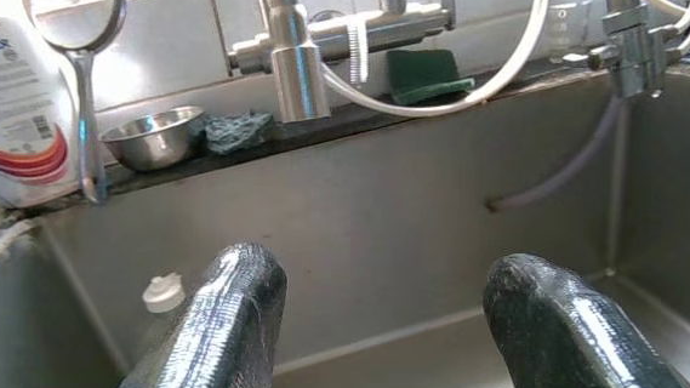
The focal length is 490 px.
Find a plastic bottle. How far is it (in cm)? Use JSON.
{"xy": [17, 101], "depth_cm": 34.3}
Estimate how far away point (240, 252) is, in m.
0.091
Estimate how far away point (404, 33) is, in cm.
39.6
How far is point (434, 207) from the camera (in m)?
0.453
